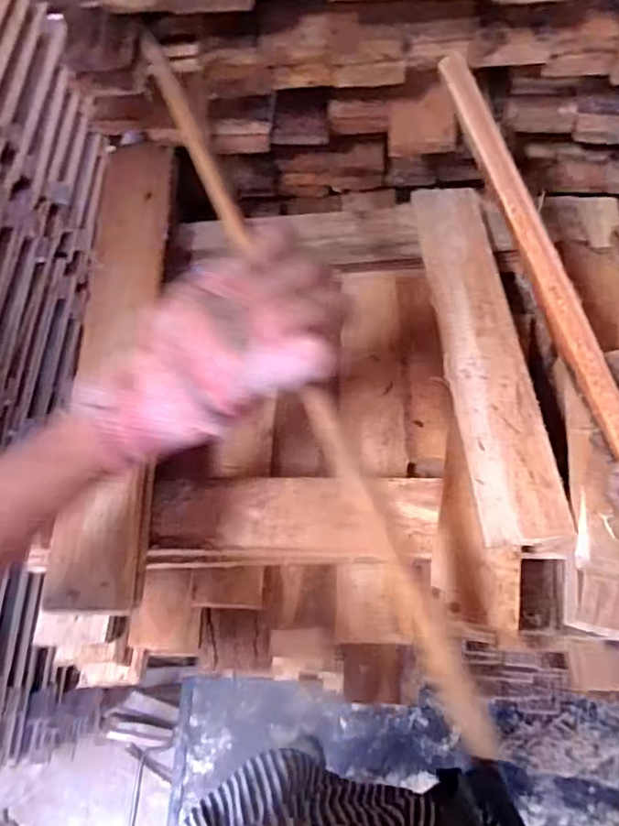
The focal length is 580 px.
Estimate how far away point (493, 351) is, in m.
0.512
